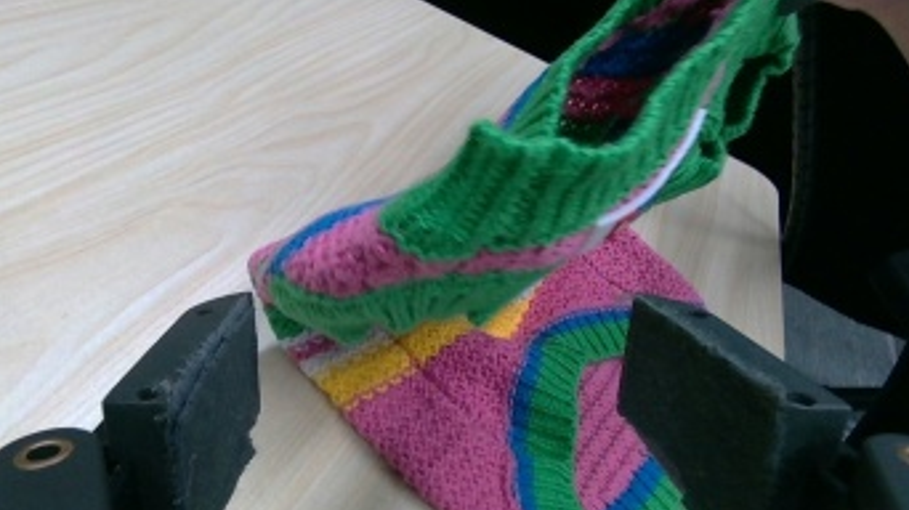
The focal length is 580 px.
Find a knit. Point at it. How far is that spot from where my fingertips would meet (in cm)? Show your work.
Where the fingertips would meet: pixel (440, 333), depth ≈ 11.4 cm
Knit: pixel (354, 277), depth ≈ 13.5 cm
Ahead = object depth - fingertip depth = 13.5 - 11.4 = 2.1 cm
Right of the fingertips ≈ -1.8 cm
Down from the fingertips ≈ -1.2 cm
Straight-line distance = √(ahead² + right² + down²) = √(2.1² + (-1.8)² + (-1.2)²) = 3.0 cm
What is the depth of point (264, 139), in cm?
27.3
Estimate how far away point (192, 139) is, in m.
0.257
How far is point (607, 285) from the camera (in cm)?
26.0
